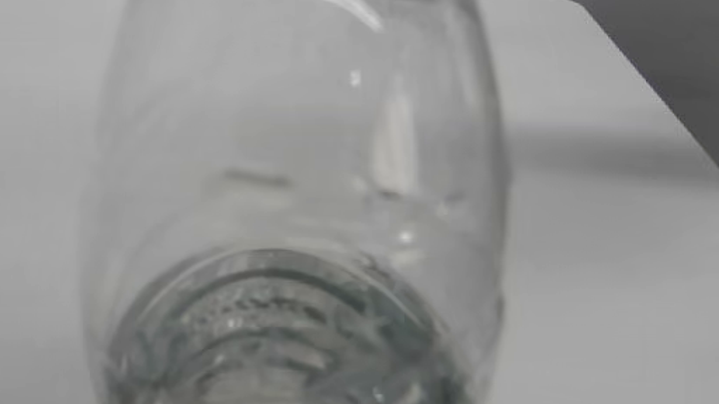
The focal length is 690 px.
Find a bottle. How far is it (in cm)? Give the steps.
Location: (295, 209)
Edges: (83, 259), (500, 259)
Size in the image = 500 - 83 = 417 px
True size ≈ 16.1 cm
Distance from the camera = focal length × true size / size in the image = 690 × 16.1 / 417 = 26.6 cm
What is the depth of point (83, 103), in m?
0.35
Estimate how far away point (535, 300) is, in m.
0.25
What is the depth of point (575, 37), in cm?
50.6
